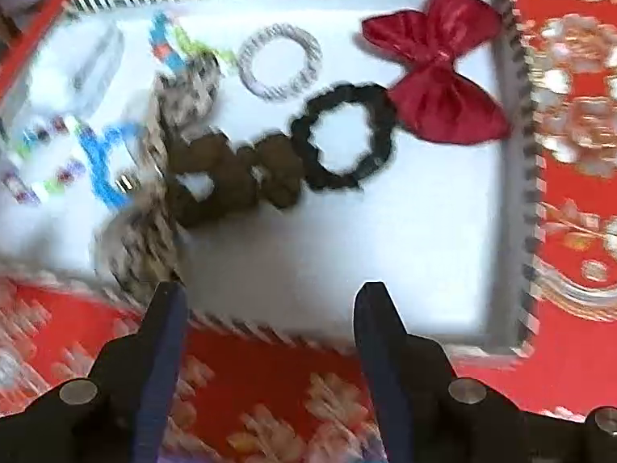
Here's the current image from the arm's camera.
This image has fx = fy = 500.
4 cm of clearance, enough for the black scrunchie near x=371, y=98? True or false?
false
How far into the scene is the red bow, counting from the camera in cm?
24.5 cm
